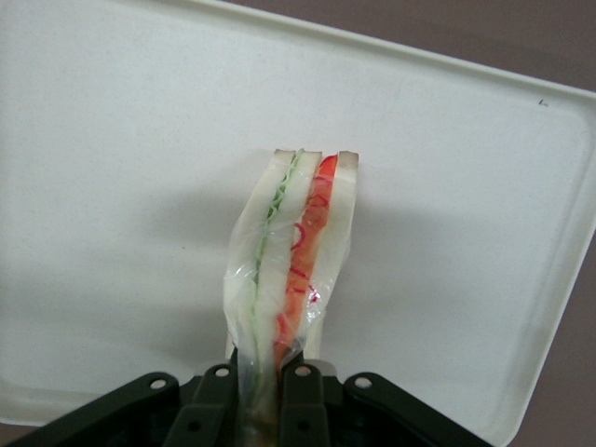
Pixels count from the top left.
[INFO] closer: point <68, 372> or point <233, 430>: point <233, 430>
[INFO] range to point <576, 358> (mm): 269
[INFO] viewer distance to point <92, 293> (mm): 224
[INFO] point <446, 237> vs point <279, 165> farther: point <446, 237>
